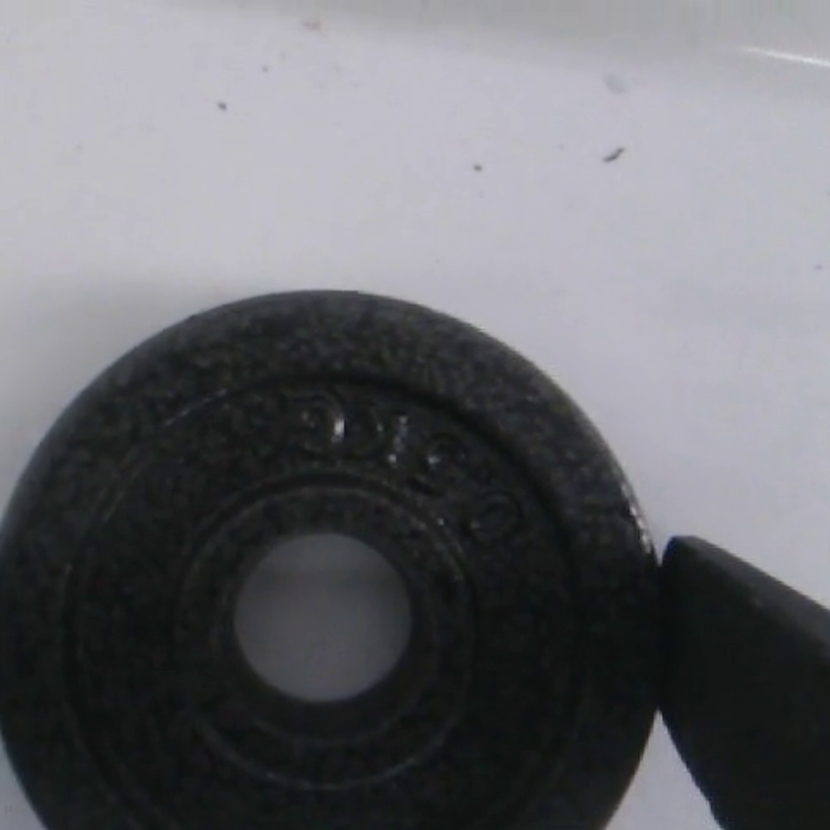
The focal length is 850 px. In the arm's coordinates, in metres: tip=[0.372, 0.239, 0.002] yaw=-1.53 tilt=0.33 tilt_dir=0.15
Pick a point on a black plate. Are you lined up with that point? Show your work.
Black plate: at (322, 587)
Where the gripper would land: (310, 617)
Error right in the picture ≈ 0.002 m
Error up in the picture ≈ 0.005 m
Picture right, in the arm's axes = (cos(yaw), sin(yaw)) = (cos(-1.53), sin(-1.53)) = (0.041, -0.999)
Picture up, in the arm's axes = (-sin(yaw), cos(yaw)) = (0.999, 0.041)
Move = error right × picture right + error up × picture up = 0.002 × (0.041, -0.999) + 0.005 × (0.999, 0.041) = (0.005, -0.002) m
Target = tip + move = (0.372, 0.239) + (0.005, -0.002) = (0.377, 0.237) m
Distance to move = √(0.005² + (-0.002)²) = 0.005 m
Lined up (within 0.02 m)? 0.005 < 0.02, so yes
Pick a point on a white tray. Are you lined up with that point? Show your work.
White tray: at (268, 156)
Where the gripper would land: (310, 617)
Error right in the picture ≈ -0.007 m
Error up in the picture ≈ 0.065 m
Picture right, in the arm's axes = (cos(yaw), sin(yaw)) = (cos(-1.53), sin(-1.53)) = (0.041, -0.999)
Picture up, in the arm's axes = (-sin(yaw), cos(yaw)) = (0.999, 0.041)
Move = error right × picture right + error up × picture up = -0.007 × (0.041, -0.999) + 0.065 × (0.999, 0.041) = (0.065, 0.010) m
Target = tip + move = (0.372, 0.239) + (0.065, 0.010) = (0.437, 0.249) m
Distance to move = √(0.065² + 0.010²) = 0.066 m
Lined up (within 0.02 m)? 0.066 ≥ 0.02, so no
